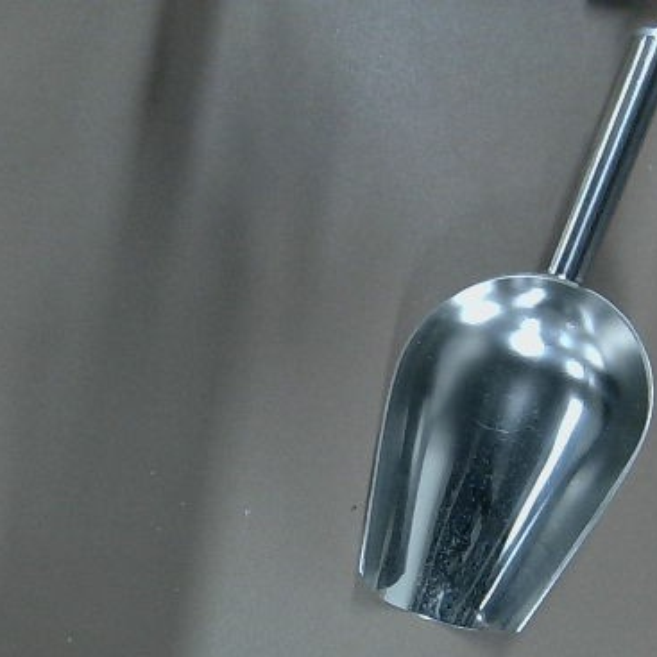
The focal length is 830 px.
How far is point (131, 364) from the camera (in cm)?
35.3
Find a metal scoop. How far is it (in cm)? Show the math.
Position in the image: (516, 416)
Opposite edges: (478, 284), (651, 393)
Size in pixels = sqrt((651 - 478)^2 + (393 - 284)^2) = 204 px
True size ≈ 7.6 cm
Distance from the camera = focal length * true size / size in pixels = 830 * 7.6 / 204 = 30.9 cm
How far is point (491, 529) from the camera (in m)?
0.332
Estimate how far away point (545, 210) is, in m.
0.353
